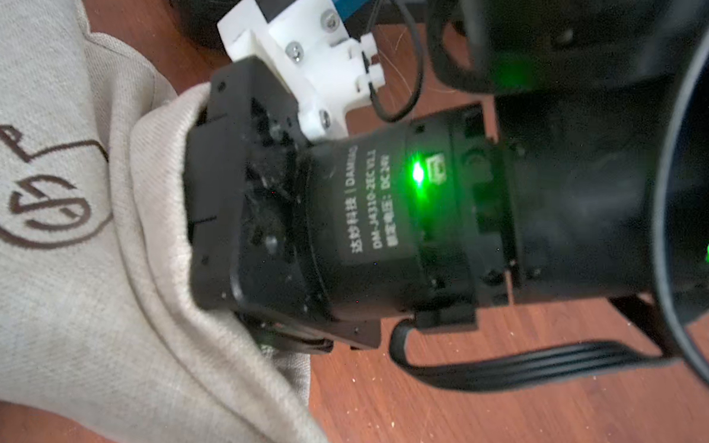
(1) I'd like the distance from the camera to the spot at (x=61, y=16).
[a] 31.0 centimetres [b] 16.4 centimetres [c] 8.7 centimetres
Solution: b
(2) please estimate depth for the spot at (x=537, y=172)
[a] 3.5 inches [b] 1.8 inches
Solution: a
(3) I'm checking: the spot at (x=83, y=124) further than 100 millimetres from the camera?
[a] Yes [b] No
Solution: a
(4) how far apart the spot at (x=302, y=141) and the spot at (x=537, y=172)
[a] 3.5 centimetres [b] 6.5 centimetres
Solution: b
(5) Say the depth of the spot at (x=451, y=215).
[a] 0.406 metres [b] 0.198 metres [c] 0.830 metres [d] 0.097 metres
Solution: d
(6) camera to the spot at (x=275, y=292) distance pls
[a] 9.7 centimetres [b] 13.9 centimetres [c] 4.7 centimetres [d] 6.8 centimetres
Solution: a
